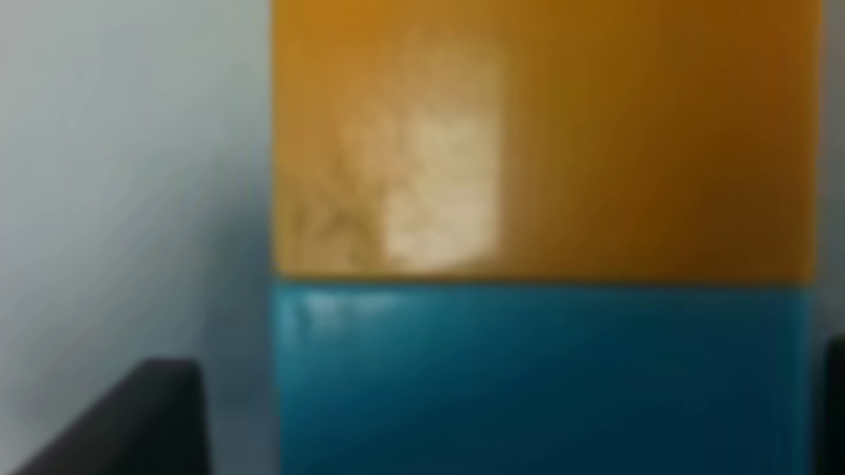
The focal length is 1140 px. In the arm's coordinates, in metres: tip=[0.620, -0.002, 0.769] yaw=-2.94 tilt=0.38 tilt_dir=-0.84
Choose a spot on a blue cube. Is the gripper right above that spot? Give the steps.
Blue cube: at (537, 406)
Where the gripper would land: (488, 402)
Error right in the image: about 0.007 m
Error up in the image: about 0.008 m
Image right, in the arm's axes = (cos(yaw), sin(yaw)) = (cos(-2.94), sin(-2.94)) = (-0.980, -0.200)
Image up, in the arm's axes = (-sin(yaw), cos(yaw)) = (0.200, -0.980)
Move = error right * image right + error up * image up = 0.007 * (-0.980, -0.200) + 0.008 * (0.200, -0.980) = (-0.005, -0.009) m
Target = tip + move = (0.620, -0.002) + (-0.005, -0.009) = (0.615, -0.011) m
Distance to move = sqrt((-0.005)^2 + (-0.009)^2) = 0.010 m
Lined up (within 0.02 m)? 0.010 < 0.02, so yes
